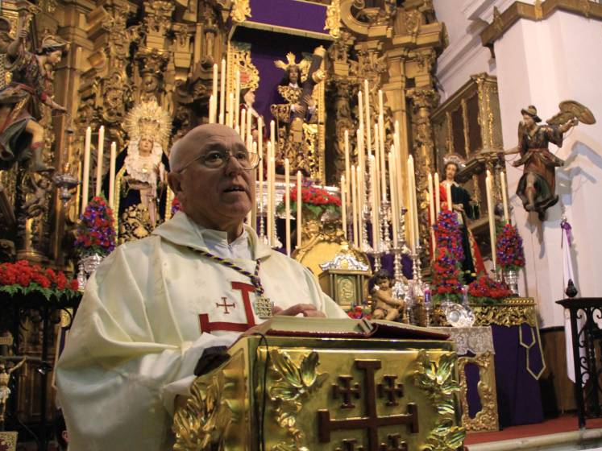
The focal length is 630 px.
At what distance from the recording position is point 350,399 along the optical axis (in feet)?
4.82

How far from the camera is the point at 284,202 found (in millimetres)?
7149

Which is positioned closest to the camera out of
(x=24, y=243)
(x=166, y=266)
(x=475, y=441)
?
(x=166, y=266)

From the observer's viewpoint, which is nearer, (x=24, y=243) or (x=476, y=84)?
(x=24, y=243)

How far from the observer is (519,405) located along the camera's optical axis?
588 centimetres

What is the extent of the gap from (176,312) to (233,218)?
0.43m

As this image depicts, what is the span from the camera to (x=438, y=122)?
34.0 ft

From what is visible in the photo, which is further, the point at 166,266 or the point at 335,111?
the point at 335,111

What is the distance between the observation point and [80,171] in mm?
8050

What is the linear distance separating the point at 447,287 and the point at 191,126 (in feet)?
17.1

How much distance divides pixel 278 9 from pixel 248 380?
8.69m

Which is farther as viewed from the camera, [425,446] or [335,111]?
[335,111]

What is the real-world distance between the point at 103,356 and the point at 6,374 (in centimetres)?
266

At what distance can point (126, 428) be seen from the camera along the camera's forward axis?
1716 millimetres

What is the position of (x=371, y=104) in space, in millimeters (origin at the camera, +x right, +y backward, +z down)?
(1100, -9692, -1881)

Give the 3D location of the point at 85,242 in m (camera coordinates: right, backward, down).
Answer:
(-1.96, -5.73, 0.15)

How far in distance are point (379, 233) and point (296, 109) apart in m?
3.32

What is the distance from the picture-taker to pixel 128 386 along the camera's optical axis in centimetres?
174

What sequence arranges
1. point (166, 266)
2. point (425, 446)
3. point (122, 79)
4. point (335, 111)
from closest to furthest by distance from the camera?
point (425, 446) < point (166, 266) < point (122, 79) < point (335, 111)

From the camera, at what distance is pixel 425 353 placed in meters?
1.59

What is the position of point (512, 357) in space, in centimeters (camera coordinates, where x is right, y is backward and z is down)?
(203, -598, 127)

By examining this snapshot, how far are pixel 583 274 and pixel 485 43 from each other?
3.60 metres

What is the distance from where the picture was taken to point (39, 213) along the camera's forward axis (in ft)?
23.0
